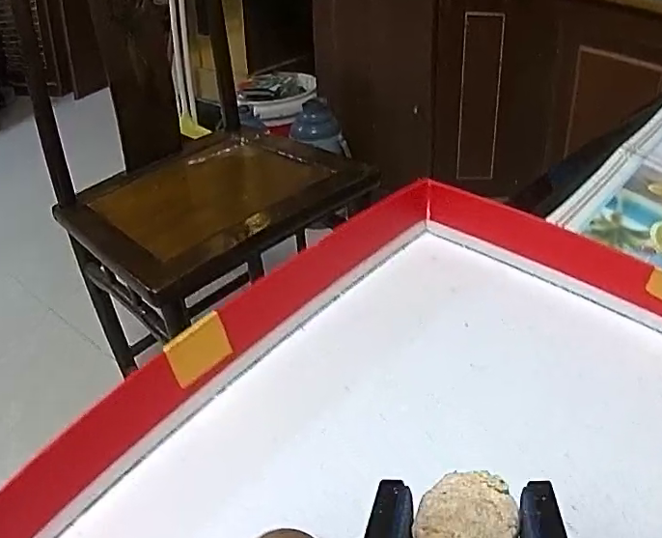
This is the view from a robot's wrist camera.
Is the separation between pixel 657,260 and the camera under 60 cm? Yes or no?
Yes.
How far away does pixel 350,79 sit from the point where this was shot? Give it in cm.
164.5 cm.
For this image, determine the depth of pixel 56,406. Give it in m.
1.270 m.
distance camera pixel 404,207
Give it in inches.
10.7 in.
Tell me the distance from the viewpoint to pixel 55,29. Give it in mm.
3189 mm.
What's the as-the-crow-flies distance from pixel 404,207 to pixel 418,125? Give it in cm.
135.9 cm.
